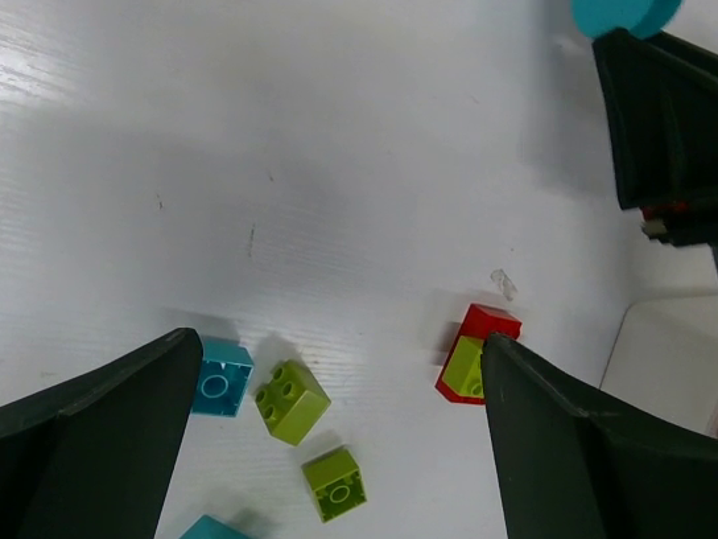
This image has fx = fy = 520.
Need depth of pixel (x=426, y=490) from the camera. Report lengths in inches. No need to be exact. About 15 in
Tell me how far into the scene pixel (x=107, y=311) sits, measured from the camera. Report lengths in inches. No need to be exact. About 9 in
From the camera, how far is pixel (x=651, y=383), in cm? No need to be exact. About 39 cm
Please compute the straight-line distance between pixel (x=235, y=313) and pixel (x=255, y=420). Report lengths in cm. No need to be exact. About 7 cm
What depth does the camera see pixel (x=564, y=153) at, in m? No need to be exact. About 0.33 m
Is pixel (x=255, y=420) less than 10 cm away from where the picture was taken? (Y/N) N
